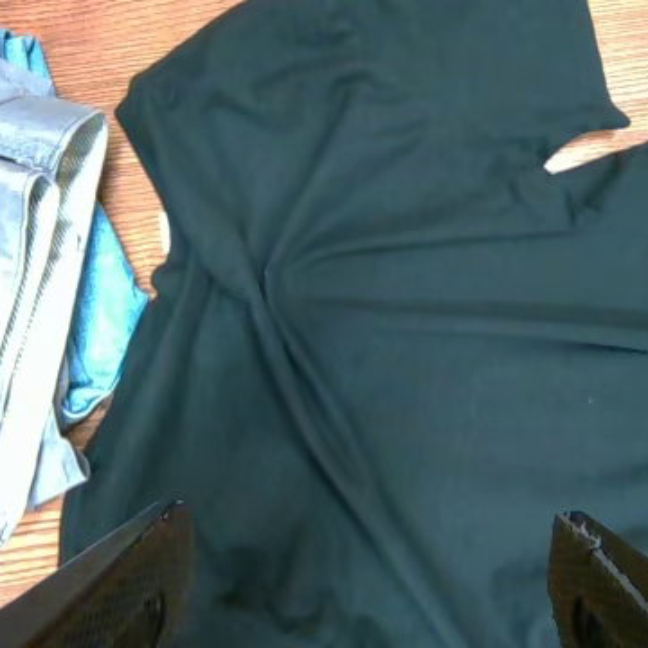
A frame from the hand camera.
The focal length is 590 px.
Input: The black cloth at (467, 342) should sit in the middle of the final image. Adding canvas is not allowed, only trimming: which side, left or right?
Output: left
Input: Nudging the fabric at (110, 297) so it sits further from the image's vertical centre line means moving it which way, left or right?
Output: left
